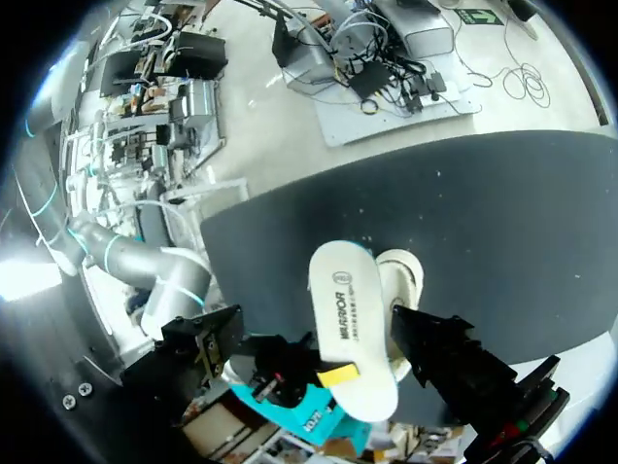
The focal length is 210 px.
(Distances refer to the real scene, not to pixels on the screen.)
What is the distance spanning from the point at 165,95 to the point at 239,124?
4.087 ft

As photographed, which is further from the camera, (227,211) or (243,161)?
(243,161)

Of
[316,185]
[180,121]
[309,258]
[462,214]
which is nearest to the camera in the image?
[462,214]

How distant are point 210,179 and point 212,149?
0.349 meters

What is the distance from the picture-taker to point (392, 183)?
0.842ft

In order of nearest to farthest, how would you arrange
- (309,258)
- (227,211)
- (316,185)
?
(316,185) < (309,258) < (227,211)

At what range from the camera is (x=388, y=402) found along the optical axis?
0.160 meters

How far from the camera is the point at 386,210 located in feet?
0.892

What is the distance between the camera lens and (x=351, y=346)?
17.0 centimetres

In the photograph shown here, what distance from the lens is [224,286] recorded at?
62.7 cm

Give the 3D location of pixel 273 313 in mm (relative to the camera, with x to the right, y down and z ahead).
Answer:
(-93, 211, 500)

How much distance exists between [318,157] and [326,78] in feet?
1.492

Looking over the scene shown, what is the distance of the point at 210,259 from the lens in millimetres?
642

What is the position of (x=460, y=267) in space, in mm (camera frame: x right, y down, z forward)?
(208, 48, 225)

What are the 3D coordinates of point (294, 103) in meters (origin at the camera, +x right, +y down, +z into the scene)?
(-0.092, -0.791, 1.089)

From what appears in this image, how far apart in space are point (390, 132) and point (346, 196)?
75.2 centimetres

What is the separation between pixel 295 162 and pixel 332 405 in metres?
1.203

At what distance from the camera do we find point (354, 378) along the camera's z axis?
0.576ft

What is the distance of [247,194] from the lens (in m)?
1.550

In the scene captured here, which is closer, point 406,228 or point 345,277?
point 345,277

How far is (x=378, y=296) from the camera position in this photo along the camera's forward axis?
0.489 ft

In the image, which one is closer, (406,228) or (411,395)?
(406,228)

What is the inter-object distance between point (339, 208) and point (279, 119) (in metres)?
1.145
